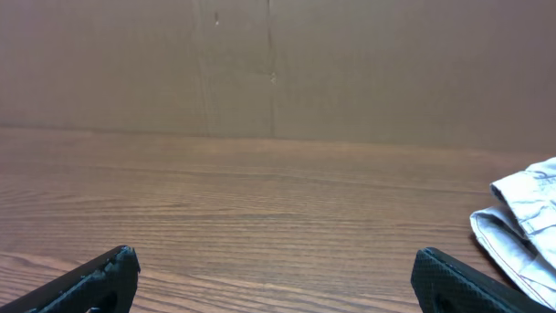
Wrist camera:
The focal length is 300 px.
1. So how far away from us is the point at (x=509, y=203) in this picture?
12.6 inches.
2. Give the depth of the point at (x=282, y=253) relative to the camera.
13.5 inches.
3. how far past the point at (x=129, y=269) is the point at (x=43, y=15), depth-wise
19.8 inches.
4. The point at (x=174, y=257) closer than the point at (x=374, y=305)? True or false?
False.
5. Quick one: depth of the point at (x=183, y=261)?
13.2 inches.
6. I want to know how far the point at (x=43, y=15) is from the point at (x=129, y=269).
29.1 inches.
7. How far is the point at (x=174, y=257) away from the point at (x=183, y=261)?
0.5 inches.
